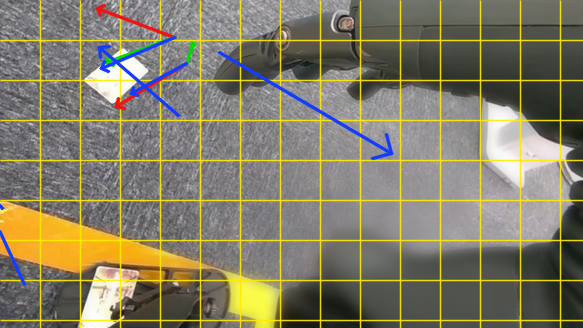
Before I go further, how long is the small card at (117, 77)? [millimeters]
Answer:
79 mm.
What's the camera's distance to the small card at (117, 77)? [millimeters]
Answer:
562 mm.
